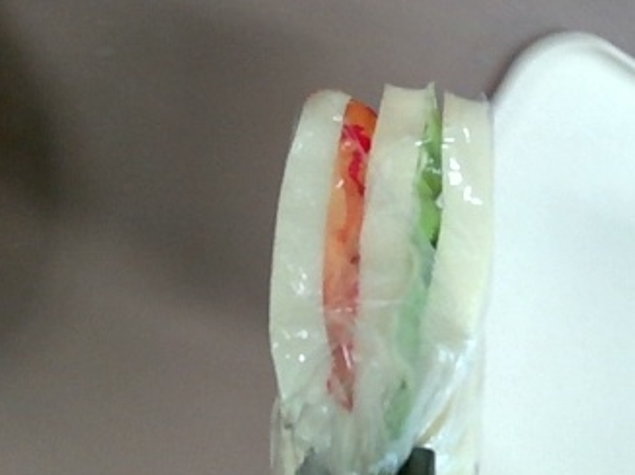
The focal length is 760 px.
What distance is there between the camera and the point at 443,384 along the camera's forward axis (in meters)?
0.143

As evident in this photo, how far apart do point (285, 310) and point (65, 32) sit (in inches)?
11.25

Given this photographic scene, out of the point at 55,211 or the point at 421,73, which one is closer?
the point at 421,73

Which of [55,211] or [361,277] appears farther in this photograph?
[55,211]

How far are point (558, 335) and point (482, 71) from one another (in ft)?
0.495

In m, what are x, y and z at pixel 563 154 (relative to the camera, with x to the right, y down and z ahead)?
(0.125, -0.042, 0.371)

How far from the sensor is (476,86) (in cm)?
36.9

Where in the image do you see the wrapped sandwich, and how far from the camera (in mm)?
[380, 263], 149 mm

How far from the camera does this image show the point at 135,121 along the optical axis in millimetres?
397

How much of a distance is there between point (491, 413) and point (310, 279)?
0.305 meters

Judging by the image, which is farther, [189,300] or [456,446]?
[189,300]

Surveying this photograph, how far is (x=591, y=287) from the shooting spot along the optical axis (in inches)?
15.44

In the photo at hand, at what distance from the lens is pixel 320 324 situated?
0.147 m

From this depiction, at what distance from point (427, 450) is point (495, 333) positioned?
0.271 m

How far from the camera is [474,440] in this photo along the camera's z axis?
157 millimetres

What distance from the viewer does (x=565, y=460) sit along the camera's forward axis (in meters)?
0.428

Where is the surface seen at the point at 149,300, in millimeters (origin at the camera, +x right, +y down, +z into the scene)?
(-90, 35, 429)

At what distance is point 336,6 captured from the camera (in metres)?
0.366
